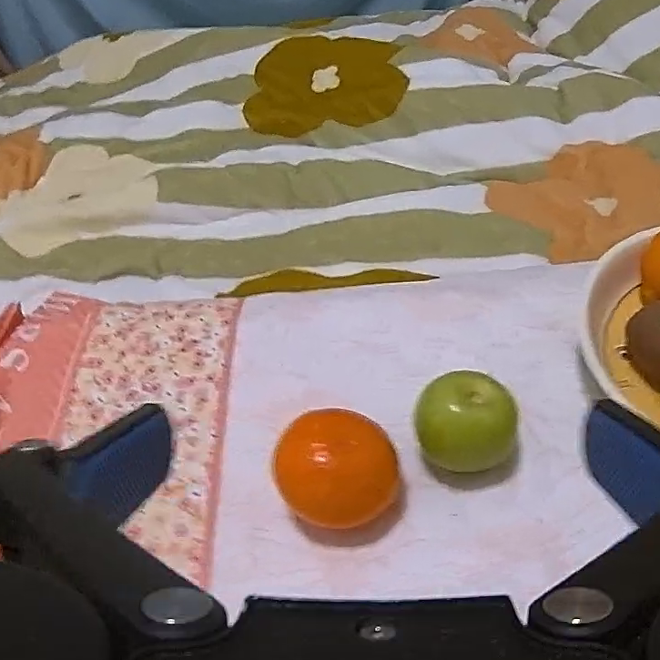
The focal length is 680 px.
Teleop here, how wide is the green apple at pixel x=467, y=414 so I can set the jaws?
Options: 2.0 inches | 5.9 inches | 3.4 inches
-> 2.0 inches
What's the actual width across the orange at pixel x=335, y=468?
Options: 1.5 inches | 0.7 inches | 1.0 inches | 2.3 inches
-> 2.3 inches
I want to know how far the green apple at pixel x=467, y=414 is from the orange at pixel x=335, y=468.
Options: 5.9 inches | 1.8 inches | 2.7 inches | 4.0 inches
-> 2.7 inches
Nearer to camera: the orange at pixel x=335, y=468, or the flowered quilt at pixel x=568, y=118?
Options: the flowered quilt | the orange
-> the orange
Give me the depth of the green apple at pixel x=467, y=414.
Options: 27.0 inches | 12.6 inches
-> 12.6 inches
